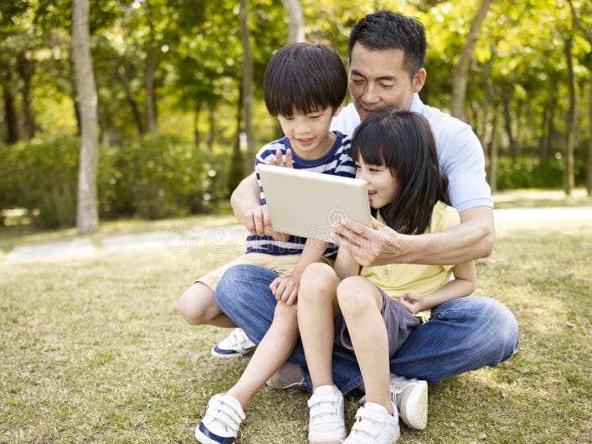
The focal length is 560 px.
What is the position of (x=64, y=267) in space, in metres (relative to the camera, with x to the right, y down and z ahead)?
(-2.09, 0.41, 5.06)

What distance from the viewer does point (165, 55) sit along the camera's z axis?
12631 mm

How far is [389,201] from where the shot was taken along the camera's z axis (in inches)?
88.0

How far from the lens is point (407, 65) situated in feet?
8.29

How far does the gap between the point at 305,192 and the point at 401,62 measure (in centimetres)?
90

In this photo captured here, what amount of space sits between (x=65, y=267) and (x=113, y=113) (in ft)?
50.3

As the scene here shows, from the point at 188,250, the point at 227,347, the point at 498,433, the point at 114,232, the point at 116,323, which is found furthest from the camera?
the point at 114,232

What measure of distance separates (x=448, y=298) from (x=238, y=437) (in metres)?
0.98

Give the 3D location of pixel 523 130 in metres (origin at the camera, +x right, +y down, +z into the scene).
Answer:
(11.29, -4.52, 28.35)

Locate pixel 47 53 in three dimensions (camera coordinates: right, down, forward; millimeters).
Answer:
(-5773, -3903, 13063)

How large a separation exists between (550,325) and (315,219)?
1748mm

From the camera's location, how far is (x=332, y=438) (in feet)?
6.37

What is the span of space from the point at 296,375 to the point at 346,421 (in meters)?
0.34

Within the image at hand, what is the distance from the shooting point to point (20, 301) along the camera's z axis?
12.6 ft

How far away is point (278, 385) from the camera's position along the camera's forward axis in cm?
246

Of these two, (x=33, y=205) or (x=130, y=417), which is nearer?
(x=130, y=417)

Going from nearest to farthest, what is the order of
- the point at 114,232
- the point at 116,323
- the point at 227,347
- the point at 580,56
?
1. the point at 227,347
2. the point at 116,323
3. the point at 114,232
4. the point at 580,56

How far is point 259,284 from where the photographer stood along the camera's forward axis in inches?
93.1

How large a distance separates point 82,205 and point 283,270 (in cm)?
614

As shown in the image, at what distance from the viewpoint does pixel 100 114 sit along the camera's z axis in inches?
604

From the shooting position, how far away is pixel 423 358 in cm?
224

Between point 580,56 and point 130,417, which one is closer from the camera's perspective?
point 130,417

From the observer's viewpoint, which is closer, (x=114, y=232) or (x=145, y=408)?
(x=145, y=408)
